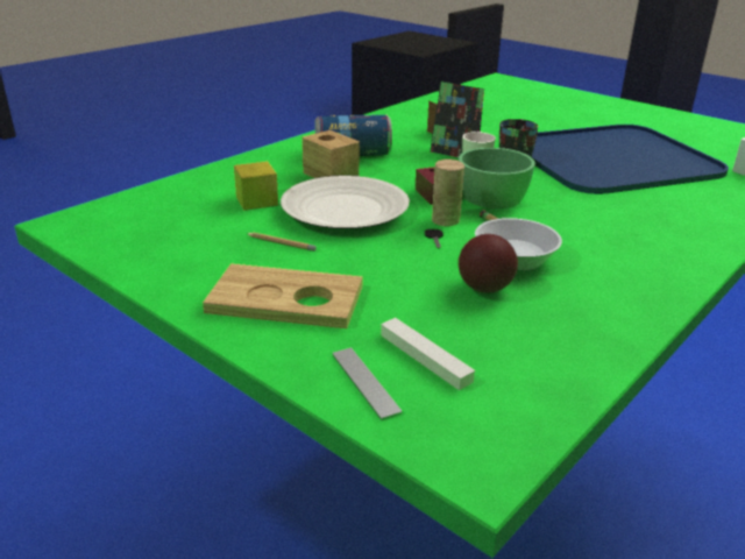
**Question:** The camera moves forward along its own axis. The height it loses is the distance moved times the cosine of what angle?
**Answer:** around 60°

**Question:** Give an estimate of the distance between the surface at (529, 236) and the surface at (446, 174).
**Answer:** around 133 mm

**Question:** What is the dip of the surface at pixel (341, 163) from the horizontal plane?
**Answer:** around 90°

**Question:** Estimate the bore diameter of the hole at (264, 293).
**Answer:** around 39 mm

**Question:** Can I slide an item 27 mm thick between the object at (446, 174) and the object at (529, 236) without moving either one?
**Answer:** yes

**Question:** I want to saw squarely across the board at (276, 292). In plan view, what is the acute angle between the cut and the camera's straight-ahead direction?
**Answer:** around 10°

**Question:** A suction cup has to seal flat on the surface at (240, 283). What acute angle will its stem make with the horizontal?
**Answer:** around 90°

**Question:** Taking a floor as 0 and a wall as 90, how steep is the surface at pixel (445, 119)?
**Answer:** around 77°

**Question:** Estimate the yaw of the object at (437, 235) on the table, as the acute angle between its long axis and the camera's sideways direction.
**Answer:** around 86°

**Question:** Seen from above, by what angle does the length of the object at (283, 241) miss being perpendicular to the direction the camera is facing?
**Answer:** around 24°

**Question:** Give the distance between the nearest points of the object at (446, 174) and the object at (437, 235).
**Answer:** around 17 mm

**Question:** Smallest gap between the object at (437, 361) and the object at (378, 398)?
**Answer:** around 41 mm

